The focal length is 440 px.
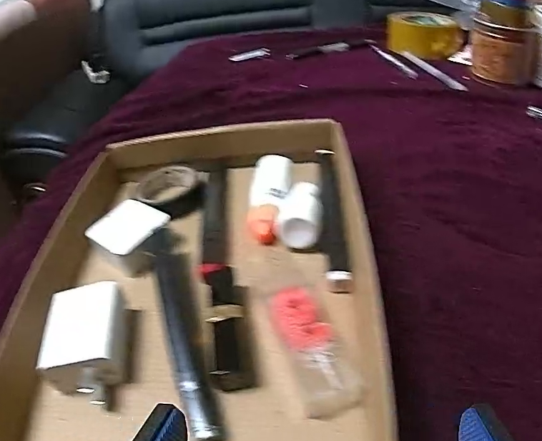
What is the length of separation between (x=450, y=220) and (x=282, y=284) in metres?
0.132

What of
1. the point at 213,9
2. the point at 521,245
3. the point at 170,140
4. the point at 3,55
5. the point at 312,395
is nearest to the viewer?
the point at 312,395

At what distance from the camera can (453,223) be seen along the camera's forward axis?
0.960 ft

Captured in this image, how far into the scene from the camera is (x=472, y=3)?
1196 mm

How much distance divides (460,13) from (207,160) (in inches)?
49.81

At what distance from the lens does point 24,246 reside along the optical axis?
1.098 feet

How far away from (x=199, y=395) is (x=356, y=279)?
4.22 inches

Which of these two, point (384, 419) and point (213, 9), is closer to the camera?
point (384, 419)

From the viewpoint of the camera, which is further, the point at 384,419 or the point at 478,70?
the point at 478,70

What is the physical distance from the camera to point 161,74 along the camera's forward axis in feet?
2.041

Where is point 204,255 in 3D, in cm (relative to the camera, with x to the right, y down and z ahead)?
(-4.1, 2.1, 27.2)

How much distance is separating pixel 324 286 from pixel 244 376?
0.078 m

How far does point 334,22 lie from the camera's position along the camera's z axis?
1.373 m

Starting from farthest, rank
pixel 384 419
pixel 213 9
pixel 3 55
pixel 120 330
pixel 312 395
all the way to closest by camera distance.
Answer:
pixel 213 9
pixel 3 55
pixel 120 330
pixel 312 395
pixel 384 419

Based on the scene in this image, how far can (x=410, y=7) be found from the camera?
4.307ft

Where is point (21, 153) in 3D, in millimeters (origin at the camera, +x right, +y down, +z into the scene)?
(-776, -237, 1205)

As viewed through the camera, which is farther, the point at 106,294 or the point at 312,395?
the point at 106,294

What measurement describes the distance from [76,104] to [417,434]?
144.6cm

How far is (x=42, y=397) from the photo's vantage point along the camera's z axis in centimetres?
22.1

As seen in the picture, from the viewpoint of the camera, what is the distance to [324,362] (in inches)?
8.27

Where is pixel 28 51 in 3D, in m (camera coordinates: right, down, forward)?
(-0.850, -0.619, 1.291)

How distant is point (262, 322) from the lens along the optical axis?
0.242 meters

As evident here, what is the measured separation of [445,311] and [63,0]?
1.791m
